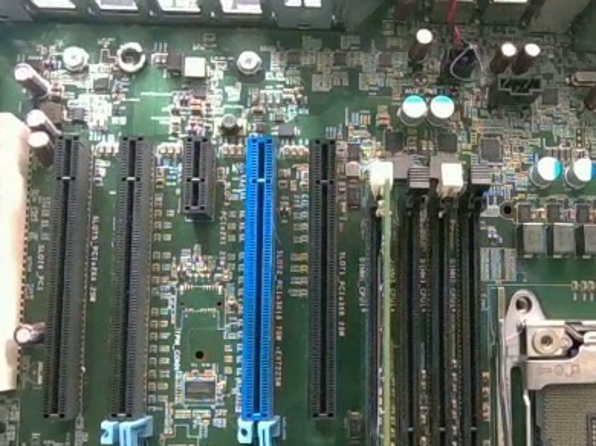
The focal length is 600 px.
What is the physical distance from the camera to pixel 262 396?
0.187 metres

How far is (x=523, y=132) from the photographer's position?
20.8 cm

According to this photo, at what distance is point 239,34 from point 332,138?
4.9 centimetres

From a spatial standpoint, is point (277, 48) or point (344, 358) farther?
point (277, 48)

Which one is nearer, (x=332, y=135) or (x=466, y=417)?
(x=466, y=417)

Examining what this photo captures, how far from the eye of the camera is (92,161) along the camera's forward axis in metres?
0.211

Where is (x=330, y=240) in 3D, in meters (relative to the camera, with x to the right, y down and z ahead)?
(0.011, 0.006, 0.200)

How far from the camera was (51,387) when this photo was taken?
19.1cm

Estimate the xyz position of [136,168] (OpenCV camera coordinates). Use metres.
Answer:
(-0.052, -0.017, 0.204)

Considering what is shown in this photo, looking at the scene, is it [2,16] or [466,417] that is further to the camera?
[2,16]

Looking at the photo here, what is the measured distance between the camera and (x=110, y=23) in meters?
0.221

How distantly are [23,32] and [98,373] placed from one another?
0.119m

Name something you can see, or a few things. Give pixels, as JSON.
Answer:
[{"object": "ram", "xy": [388, 332]}]

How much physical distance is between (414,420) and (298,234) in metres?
0.073

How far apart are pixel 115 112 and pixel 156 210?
0.037m

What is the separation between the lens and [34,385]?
0.198 meters

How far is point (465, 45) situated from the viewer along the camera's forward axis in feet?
0.653

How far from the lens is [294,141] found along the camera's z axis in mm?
211
